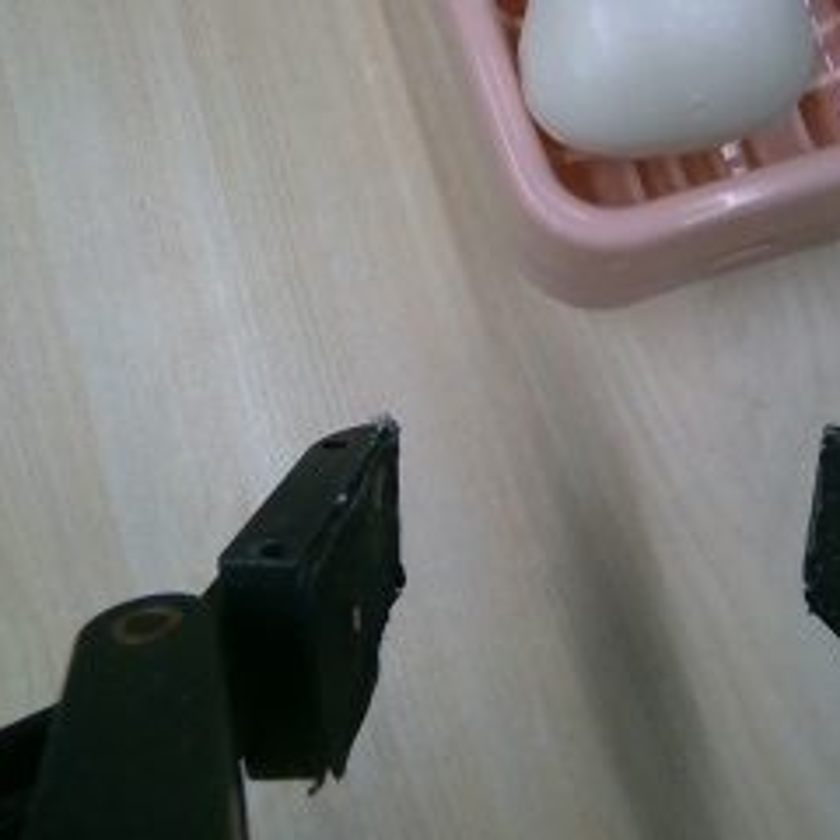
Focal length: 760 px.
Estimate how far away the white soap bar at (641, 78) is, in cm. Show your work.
Actual size ≈ 4.8 cm
Opposite edges: (523, 78), (806, 78)
Size in pixels = 806 − 523 = 283 px
Distance from the camera = focal length × actual size / size in pixels = 760 × 4.8 / 283 = 12.9 cm
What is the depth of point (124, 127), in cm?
17.1
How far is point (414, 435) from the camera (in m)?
0.161
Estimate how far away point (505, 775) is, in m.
0.153
